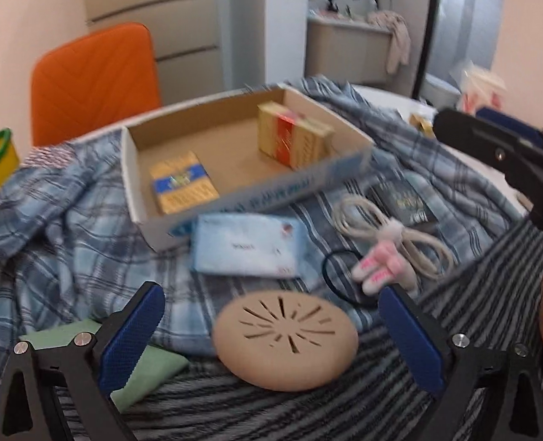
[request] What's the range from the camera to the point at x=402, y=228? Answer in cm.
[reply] Somewhere near 18.6 cm.
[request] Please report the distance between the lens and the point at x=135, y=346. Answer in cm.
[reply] It's about 7.9 cm away.
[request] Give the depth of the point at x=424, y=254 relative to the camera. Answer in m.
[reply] Maybe 0.200 m.
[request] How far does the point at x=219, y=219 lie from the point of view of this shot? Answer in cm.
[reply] I'd say 18.6 cm.
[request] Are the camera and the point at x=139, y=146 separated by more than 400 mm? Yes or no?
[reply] No
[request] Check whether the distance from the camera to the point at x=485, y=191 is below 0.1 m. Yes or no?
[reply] No
